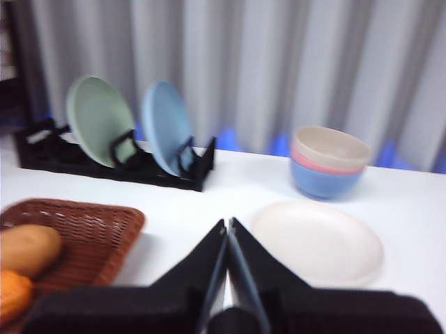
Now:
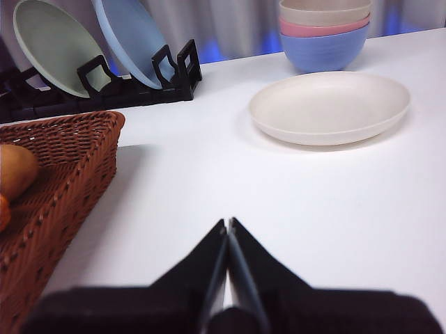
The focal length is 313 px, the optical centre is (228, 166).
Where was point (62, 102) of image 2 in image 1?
[86, 164]
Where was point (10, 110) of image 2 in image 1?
[37, 159]
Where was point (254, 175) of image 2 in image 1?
hidden
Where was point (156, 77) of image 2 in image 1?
[175, 166]
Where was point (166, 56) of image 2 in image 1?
[188, 146]
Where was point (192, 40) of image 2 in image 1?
[214, 138]
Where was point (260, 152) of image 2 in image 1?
hidden
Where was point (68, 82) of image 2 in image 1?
[97, 150]
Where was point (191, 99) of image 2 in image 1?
[202, 190]
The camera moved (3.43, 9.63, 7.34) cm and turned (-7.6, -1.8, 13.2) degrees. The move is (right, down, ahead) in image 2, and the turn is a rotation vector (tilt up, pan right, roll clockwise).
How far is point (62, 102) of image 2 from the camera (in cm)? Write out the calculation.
In image 1: (86, 164)
Lens distortion: small
Corrected for the turn = (86, 164) rotated by (7.6, 1.8, -13.2) degrees = (96, 154)
Shift in y = 154 − 102 = 52 px
Pixels from centre = 154 − 166 = -12 px
Depth = (focal length × move down − pixels from centre × move ahead) ÷ shift = (313 × 9.63 − (-12) × 7.34) ÷ 52 = (3014.19 − (-88.08)) ÷ 52 = 3102.27 ÷ 52 = 59.7 cm
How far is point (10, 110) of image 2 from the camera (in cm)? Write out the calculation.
In image 1: (37, 159)
Lens distortion: small
Corrected for the turn = (37, 159) rotated by (7.6, 1.8, -13.2) degrees = (48, 160)
Shift in y = 160 − 110 = 50 px
Pixels from centre = 160 − 166 = -6 px
Depth = (focal length × move down − pixels from centre × move ahead) ÷ shift = (313 × 9.63 − (-6) × 7.34) ÷ 50 = (3014.19 − (-44.04)) ÷ 50 = 3058.23 ÷ 50 = 61.2 cm
